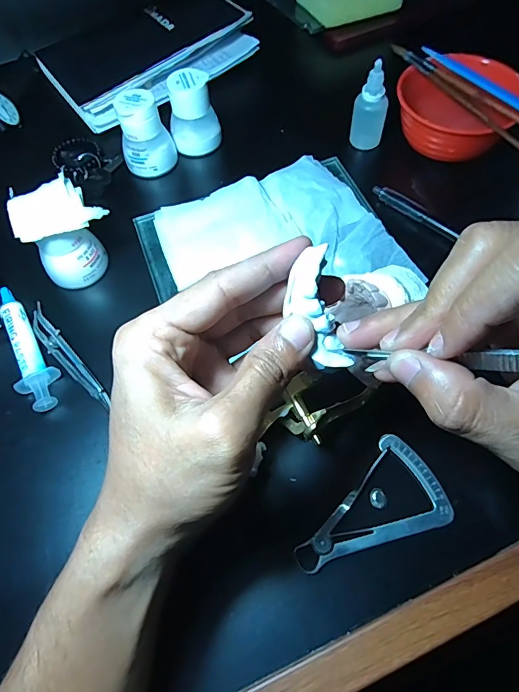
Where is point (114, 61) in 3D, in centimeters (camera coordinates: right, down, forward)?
(-18.9, -37.1, 55.4)

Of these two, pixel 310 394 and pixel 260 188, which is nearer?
pixel 310 394

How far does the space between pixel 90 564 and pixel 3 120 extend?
18.24 inches

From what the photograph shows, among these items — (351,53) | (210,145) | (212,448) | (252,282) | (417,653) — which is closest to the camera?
(212,448)

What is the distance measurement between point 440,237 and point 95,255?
0.294m

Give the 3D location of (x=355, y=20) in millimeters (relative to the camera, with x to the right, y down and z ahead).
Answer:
(112, -383, 500)

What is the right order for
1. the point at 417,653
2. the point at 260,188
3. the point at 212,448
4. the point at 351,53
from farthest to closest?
the point at 351,53
the point at 260,188
the point at 417,653
the point at 212,448

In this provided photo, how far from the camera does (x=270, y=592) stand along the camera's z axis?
272 mm

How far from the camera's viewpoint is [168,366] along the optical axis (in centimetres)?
17.6

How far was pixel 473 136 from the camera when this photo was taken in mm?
359

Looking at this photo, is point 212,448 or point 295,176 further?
point 295,176

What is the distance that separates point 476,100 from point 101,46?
458mm

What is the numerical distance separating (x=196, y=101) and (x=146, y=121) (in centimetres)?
5.2

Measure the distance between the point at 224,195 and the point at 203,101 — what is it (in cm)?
9.9

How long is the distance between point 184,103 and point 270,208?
13.5 cm

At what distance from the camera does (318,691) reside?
0.227 m

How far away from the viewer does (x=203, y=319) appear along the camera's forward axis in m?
0.182

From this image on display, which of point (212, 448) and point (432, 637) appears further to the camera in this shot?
point (432, 637)

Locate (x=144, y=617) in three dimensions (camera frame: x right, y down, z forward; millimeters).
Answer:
(-49, 114, 179)

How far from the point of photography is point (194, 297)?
0.593 feet

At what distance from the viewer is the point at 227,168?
590 millimetres

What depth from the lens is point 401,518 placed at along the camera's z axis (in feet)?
0.876

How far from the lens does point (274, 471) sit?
0.930 feet
